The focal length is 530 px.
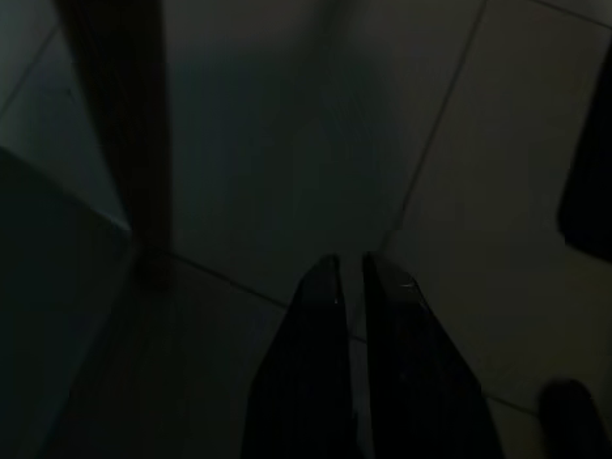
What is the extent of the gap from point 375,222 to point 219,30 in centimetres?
38.5

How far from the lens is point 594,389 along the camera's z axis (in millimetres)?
693

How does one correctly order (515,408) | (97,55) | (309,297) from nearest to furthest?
(309,297) < (97,55) < (515,408)

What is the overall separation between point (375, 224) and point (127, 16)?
0.546 m

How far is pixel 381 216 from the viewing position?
0.742 m

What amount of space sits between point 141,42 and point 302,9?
24.33 inches

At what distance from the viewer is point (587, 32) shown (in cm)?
80.9

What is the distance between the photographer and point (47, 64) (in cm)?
79.7

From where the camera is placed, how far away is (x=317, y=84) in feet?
2.587

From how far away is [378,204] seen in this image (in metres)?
0.745

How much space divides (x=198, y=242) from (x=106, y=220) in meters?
0.200

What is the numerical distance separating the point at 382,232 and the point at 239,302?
0.721ft

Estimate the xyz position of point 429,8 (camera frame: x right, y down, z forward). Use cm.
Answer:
(19.7, -35.3, 81.3)

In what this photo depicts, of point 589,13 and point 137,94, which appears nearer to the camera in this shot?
point 137,94

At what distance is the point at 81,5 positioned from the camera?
0.716 ft

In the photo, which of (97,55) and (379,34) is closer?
(97,55)

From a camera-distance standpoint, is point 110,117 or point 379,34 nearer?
point 110,117

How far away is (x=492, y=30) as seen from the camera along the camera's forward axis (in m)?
0.807

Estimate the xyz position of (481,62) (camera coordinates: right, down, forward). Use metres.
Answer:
(0.274, -0.261, 0.796)

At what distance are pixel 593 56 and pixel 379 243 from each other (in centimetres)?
46.2

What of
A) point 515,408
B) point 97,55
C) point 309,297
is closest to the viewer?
point 309,297

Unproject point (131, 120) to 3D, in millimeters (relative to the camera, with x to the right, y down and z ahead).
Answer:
(-104, -65, 309)

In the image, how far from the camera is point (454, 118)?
777mm
